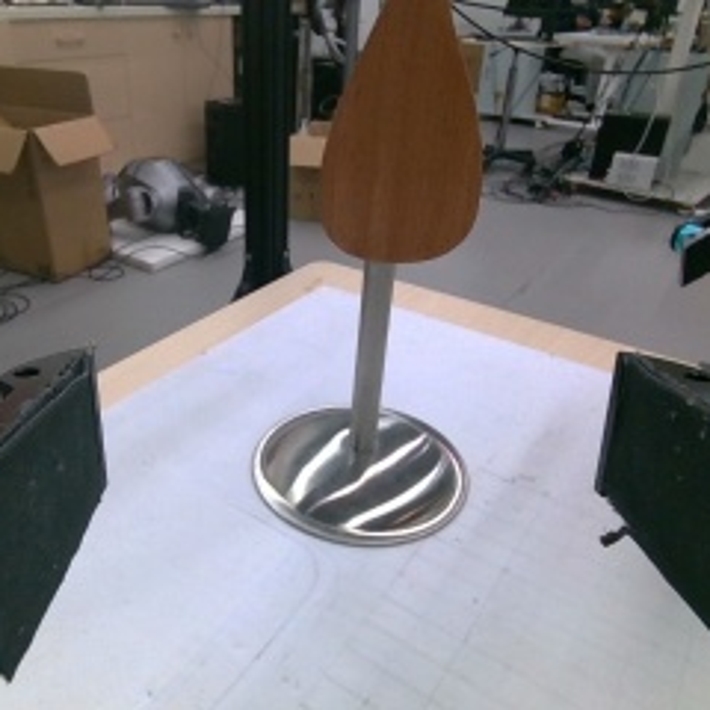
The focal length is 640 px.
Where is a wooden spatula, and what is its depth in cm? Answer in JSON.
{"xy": [403, 164], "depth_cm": 29.0}
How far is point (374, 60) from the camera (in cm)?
26.8
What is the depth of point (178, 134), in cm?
327.7
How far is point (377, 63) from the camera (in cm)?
26.9
